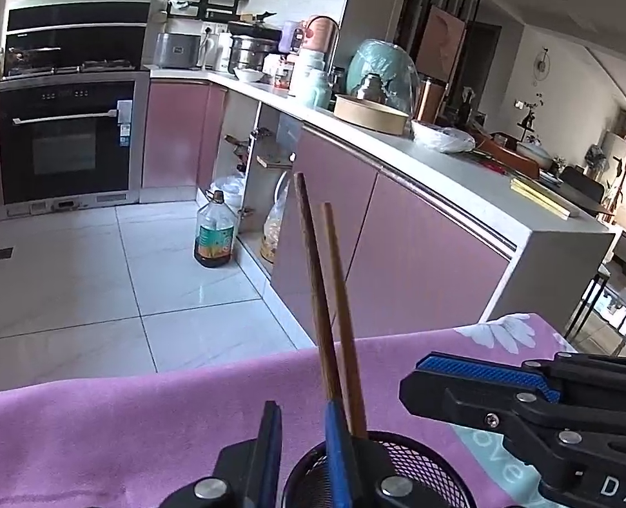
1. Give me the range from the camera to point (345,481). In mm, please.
The camera is 78 millimeters from point (345,481).
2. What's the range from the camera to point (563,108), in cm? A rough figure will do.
429 centimeters, roughly.
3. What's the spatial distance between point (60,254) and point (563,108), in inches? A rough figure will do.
Looks like 221 inches.
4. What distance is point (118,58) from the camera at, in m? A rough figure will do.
Roughly 1.92 meters from the viewpoint.
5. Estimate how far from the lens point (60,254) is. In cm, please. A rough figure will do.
Maybe 157 centimeters.
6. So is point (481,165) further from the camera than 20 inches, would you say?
yes
